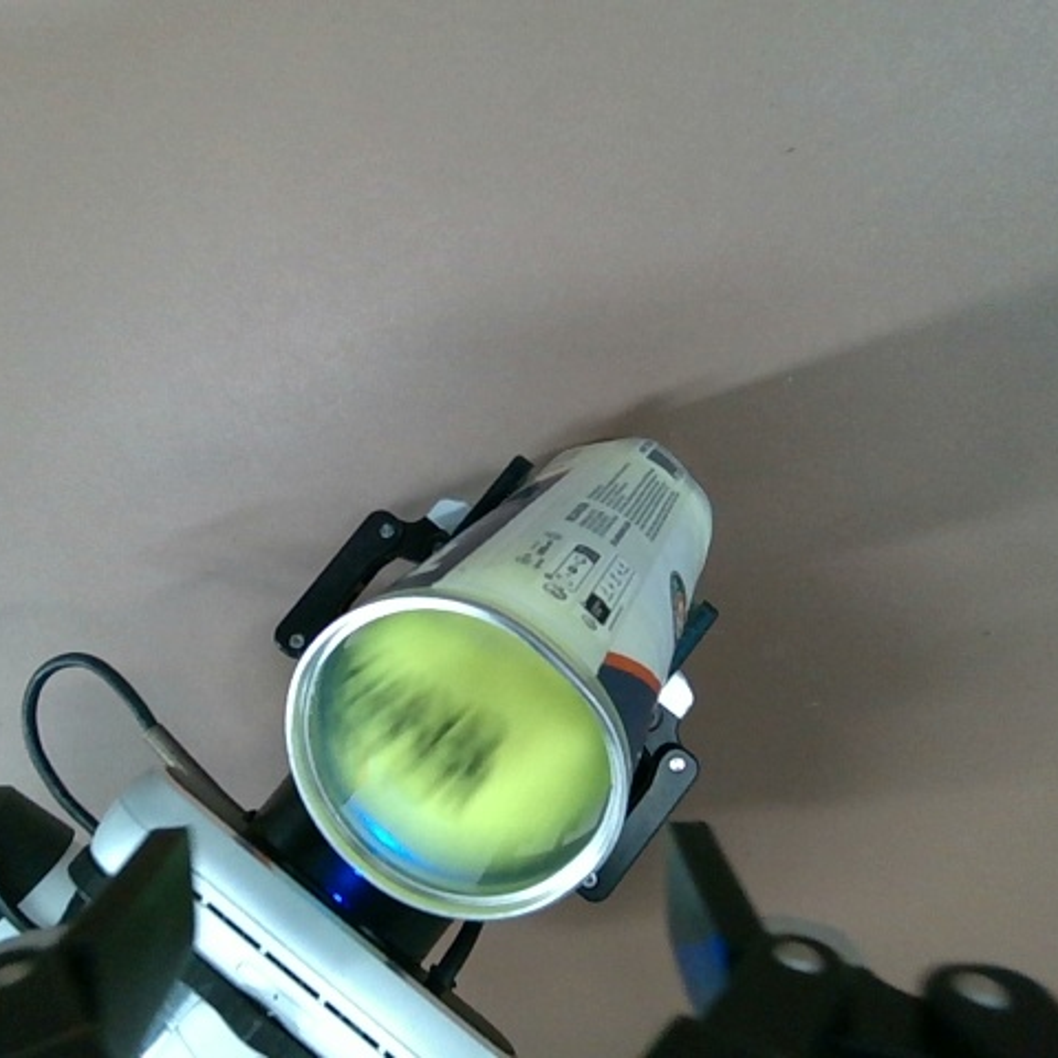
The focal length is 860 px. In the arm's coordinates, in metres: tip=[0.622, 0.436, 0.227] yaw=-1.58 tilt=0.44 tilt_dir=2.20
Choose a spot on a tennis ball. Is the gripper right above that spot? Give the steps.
Tennis ball: at (466, 761)
Going straight down, the gripper lands at: (466, 785)
Offset right in the picture ≈ -0.001 m
Offset up in the picture ≈ 0.004 m
Picture right, in the arm's axes = (cos(yaw), sin(yaw)) = (cos(-1.58), sin(-1.58)) = (-0.009, -1.000)
Picture up, in the arm's axes = (-sin(yaw), cos(yaw)) = (1.000, -0.009)
Move = offset right * picture right + offset up * picture up = -0.001 * (-0.009, -1.000) + 0.004 * (1.000, -0.009) = (0.004, 0.001) m
New position = tip + move = (0.622, 0.436) + (0.004, 0.001) = (0.626, 0.437) m
Distance to move = sqrt(0.004^2 + 0.001^2) = 0.004 m
Lined up (within 0.02 m)? 0.004 < 0.02, so yes
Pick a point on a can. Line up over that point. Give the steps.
Can: at (470, 715)
Going straight down, the gripper lands at: (466, 785)
Offset right in the picture ≈ -0.001 m
Offset up in the picture ≈ 0.014 m
Picture right, in the arm's axes = (cos(yaw), sin(yaw)) = (cos(-1.58), sin(-1.58)) = (-0.009, -1.000)
Picture up, in the arm's axes = (-sin(yaw), cos(yaw)) = (1.000, -0.009)
Move = offset right * picture right + offset up * picture up = -0.001 * (-0.009, -1.000) + 0.014 * (1.000, -0.009) = (0.014, 0.001) m
New position = tip + move = (0.622, 0.436) + (0.014, 0.001) = (0.636, 0.437) m
Distance to move = sqrt(0.014^2 + 0.001^2) = 0.014 m
Lined up to begin with (within 0.02 m)? 0.014 < 0.02, so yes
